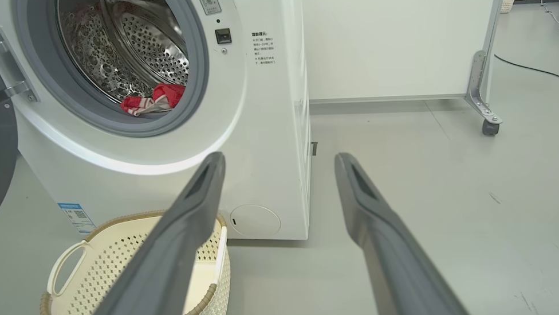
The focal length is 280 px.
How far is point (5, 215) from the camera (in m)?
0.79
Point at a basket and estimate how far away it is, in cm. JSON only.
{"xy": [109, 246], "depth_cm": 52.8}
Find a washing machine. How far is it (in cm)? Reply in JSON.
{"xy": [63, 18], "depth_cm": 49.5}
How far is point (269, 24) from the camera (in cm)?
35.1
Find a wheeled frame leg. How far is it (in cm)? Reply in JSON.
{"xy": [491, 124], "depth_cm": 80.5}
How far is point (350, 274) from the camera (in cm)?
51.9
